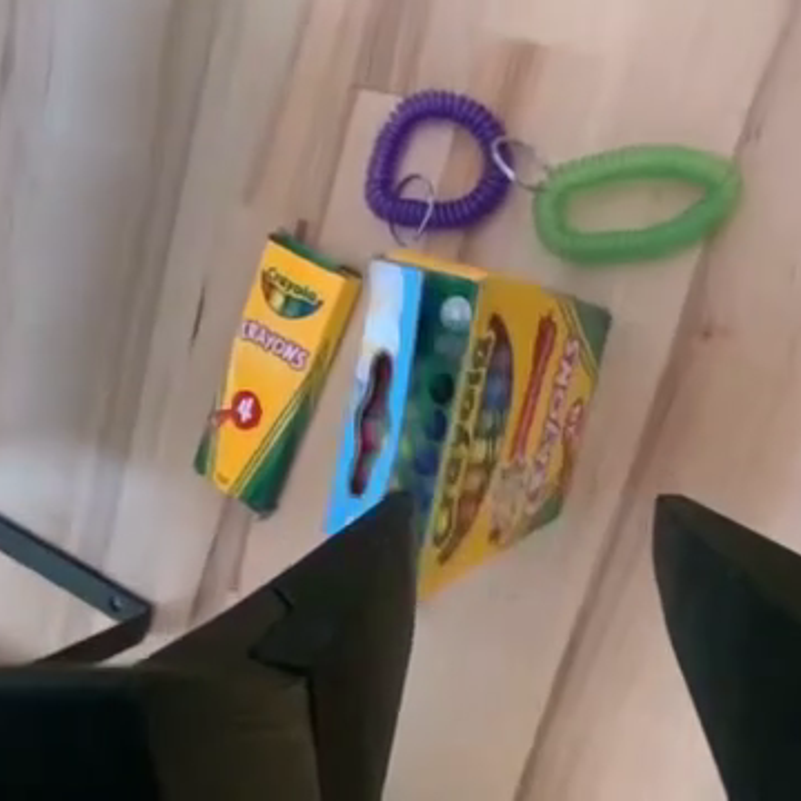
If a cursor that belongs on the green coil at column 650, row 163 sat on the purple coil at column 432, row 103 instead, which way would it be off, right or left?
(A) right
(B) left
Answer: B
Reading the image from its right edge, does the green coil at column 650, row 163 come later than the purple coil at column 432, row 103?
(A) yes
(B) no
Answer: B
